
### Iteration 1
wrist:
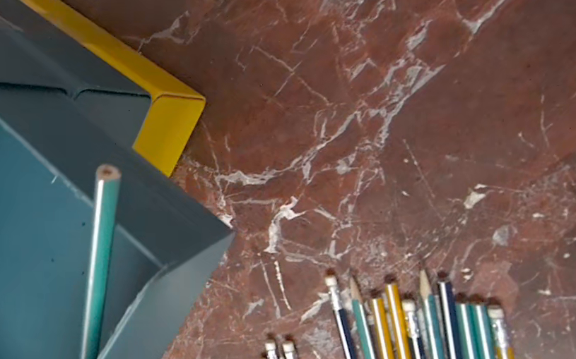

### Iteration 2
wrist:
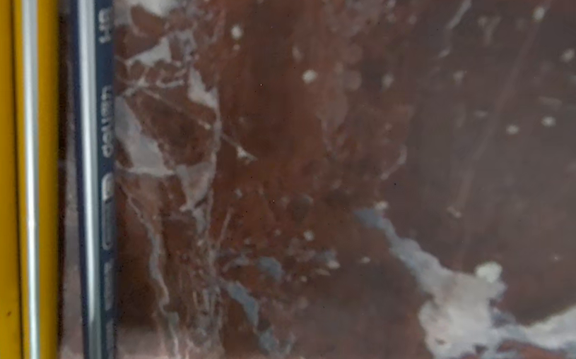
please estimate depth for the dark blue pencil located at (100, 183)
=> 8.0 cm.
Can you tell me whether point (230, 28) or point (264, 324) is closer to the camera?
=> Point (230, 28).
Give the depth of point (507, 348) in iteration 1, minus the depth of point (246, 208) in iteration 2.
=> 21.9 cm.
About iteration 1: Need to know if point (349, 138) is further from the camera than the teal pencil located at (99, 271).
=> Yes.
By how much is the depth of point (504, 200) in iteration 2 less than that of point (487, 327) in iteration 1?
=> 21.1 cm.
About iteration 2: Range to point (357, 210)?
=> 10.1 cm.
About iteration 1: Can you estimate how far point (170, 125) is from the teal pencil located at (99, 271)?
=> 19.9 cm.
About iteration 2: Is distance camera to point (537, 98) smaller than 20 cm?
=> Yes.
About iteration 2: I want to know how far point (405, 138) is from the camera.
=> 9.6 cm.
